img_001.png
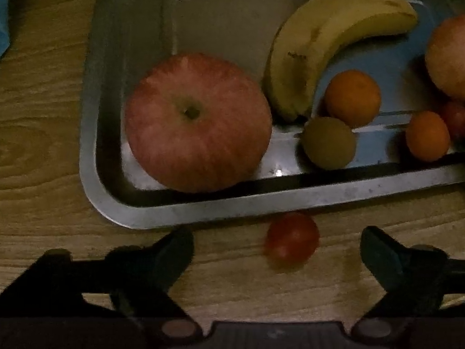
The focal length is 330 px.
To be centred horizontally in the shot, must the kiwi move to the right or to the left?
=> left
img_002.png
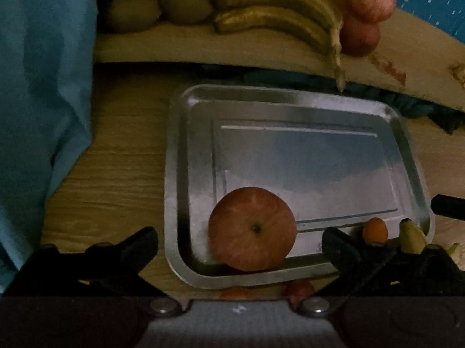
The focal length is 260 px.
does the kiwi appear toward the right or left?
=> left
